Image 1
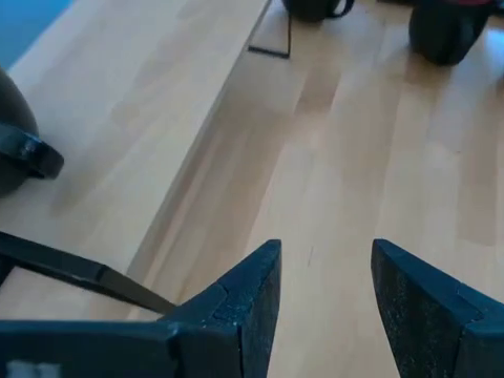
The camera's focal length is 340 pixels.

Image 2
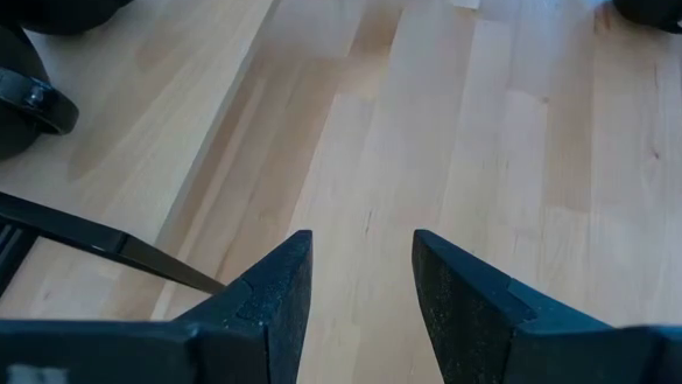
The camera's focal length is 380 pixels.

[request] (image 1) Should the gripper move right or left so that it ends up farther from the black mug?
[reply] right
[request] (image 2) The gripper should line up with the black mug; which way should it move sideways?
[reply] left
